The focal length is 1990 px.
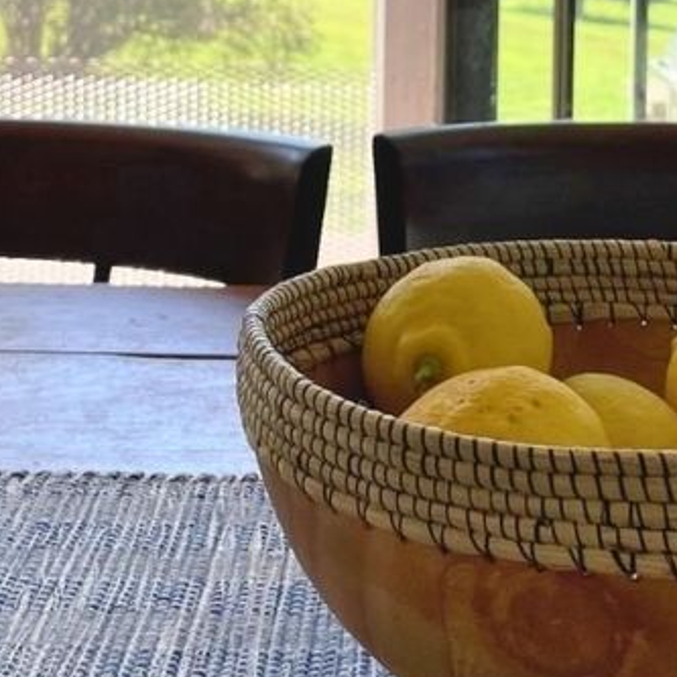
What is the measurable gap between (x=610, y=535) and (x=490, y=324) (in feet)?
0.53

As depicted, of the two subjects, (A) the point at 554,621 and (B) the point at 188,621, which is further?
(B) the point at 188,621

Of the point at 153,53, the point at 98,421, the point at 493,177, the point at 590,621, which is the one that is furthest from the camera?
the point at 153,53

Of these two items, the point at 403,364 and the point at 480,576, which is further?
the point at 403,364

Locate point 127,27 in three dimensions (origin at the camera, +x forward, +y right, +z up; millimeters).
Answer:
(3264, -348, 511)

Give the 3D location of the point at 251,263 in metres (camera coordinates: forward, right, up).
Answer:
(1.28, -0.06, 0.05)

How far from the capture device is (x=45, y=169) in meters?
1.35

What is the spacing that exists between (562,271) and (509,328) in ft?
0.38

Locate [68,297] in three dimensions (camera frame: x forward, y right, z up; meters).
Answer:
(1.15, -0.15, 0.02)

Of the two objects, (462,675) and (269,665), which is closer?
(462,675)

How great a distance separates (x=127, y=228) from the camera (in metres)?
1.34

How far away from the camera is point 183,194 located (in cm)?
132

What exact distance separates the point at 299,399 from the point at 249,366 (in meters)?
0.04

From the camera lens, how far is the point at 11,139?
53.8 inches

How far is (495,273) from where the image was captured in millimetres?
647

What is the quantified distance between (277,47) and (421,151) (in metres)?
2.05

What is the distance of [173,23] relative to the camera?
329 centimetres

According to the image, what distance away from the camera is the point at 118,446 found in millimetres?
866

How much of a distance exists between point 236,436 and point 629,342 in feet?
0.69

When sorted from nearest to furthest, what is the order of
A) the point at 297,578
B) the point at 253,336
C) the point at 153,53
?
the point at 253,336, the point at 297,578, the point at 153,53

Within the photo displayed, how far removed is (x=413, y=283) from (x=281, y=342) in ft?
0.16

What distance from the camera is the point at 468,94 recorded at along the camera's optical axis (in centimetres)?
269

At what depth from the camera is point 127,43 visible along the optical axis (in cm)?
327
